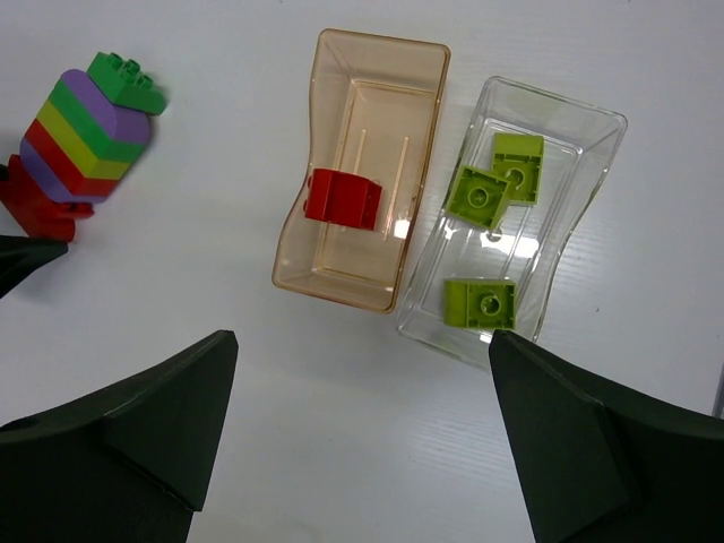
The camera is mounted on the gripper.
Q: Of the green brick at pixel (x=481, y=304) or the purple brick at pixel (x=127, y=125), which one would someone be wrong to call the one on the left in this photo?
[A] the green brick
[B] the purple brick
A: [A] the green brick
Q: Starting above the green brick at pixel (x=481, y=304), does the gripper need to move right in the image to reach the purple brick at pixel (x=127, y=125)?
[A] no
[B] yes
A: [A] no
